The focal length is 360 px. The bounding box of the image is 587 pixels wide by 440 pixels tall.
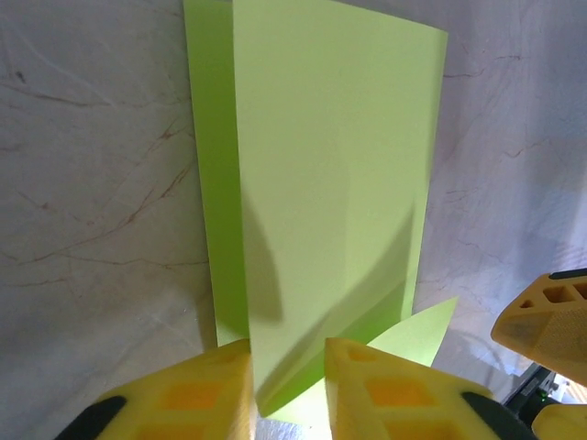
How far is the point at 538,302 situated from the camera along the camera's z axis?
0.16 m

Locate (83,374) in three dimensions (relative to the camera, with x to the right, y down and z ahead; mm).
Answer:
(-43, 32, 76)

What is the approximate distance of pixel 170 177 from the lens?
0.250 ft

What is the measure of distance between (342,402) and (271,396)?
4.1 cm

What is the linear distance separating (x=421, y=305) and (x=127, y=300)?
137mm

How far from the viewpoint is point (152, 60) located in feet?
0.22

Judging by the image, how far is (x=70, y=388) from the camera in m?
0.07

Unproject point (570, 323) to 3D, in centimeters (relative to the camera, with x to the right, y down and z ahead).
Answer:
(12.0, 4.4, 15.2)

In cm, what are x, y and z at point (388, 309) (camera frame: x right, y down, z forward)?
(4.0, 3.5, 14.3)

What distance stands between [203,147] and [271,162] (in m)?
0.01

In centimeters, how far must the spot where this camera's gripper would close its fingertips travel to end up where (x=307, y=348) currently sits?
1.7

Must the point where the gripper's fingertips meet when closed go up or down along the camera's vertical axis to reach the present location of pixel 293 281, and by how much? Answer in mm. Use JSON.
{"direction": "up", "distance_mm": 19}

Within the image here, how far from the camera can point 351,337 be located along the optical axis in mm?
127

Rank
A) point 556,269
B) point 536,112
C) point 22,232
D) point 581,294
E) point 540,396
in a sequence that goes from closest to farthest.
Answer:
point 22,232
point 581,294
point 536,112
point 556,269
point 540,396

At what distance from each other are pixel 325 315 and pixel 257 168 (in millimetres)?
55

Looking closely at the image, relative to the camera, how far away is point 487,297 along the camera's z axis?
0.23 meters

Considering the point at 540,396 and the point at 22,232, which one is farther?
the point at 540,396

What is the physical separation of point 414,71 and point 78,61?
0.09 metres

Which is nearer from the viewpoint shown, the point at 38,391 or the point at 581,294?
the point at 38,391

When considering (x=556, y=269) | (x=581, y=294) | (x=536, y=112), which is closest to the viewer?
(x=581, y=294)

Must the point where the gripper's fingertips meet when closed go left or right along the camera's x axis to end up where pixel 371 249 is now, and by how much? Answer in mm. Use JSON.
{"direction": "right", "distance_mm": 27}

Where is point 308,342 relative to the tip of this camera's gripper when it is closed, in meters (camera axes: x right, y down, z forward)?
(0.005, 0.001, 0.015)

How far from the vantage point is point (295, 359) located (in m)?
0.10

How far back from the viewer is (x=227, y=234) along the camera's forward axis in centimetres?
8.1

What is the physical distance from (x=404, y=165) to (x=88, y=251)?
9.9 centimetres

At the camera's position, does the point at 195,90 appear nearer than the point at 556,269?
Yes

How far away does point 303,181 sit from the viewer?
9.0cm
